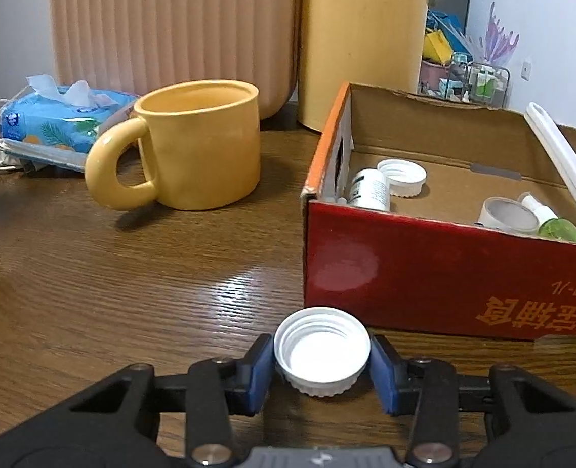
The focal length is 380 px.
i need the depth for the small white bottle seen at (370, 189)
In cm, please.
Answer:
approximately 24.1 cm
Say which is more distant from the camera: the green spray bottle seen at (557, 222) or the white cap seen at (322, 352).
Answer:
the green spray bottle
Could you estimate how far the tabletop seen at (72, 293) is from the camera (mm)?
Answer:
approximately 204 mm
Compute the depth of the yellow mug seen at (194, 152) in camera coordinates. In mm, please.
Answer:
approximately 249 mm
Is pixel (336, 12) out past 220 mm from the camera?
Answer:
yes
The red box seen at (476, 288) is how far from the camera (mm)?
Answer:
approximately 153 mm
